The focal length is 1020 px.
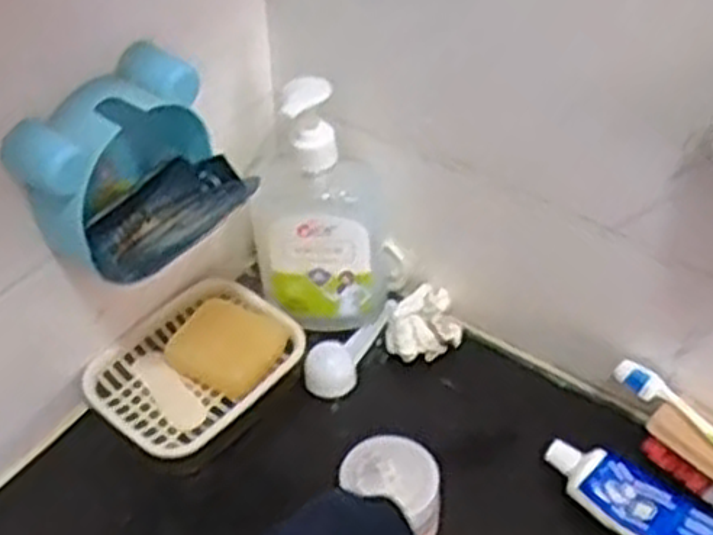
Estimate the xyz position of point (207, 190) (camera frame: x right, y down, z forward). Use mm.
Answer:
(-92, -48, 635)

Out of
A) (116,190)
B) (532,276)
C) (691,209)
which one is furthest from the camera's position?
(532,276)

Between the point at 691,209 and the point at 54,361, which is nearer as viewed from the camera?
the point at 691,209

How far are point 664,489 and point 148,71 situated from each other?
0.39m

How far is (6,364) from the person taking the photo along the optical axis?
638 millimetres

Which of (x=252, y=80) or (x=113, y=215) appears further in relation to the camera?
(x=252, y=80)

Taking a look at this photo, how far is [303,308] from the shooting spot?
0.73 meters

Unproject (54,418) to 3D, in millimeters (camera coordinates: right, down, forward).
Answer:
(-196, 98, 657)

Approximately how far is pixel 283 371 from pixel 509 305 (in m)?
0.16

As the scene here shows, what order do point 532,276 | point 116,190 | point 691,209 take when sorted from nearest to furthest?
point 691,209, point 116,190, point 532,276

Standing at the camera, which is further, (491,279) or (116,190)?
(491,279)

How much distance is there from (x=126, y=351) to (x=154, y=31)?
0.21m

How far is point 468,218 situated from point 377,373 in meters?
0.13

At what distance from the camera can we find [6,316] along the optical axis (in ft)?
2.09

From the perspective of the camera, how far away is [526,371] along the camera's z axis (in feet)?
2.36

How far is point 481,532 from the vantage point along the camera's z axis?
0.68 m

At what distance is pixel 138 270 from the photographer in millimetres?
570

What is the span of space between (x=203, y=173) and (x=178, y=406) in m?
0.16

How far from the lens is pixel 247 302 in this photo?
0.73 meters

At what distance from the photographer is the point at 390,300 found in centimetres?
75.9

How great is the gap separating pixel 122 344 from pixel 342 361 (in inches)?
5.94

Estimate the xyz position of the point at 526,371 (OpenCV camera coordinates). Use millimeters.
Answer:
(119, 73, 718)

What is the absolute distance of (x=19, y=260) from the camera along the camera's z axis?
63.8 centimetres
